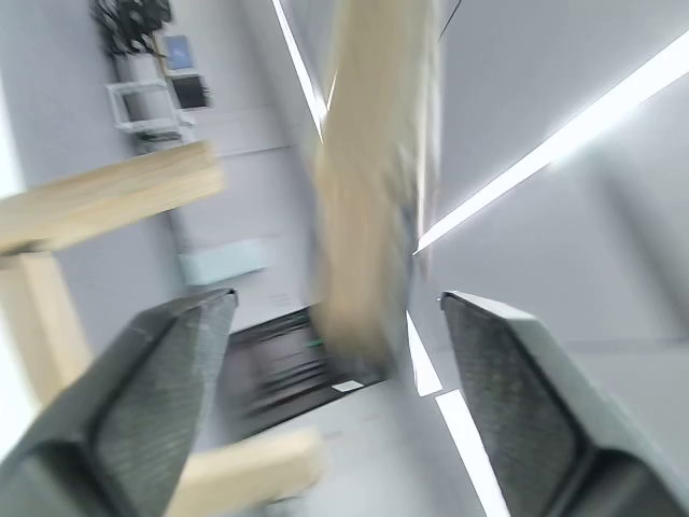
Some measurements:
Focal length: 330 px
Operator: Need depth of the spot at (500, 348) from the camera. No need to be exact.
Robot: From the lens, the spot at (500, 348) is about 7 centimeters away.
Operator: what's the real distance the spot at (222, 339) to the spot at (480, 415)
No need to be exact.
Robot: The vector from the spot at (222, 339) to the spot at (480, 415) has a length of 7 centimeters.
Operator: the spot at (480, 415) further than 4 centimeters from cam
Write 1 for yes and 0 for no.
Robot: 1
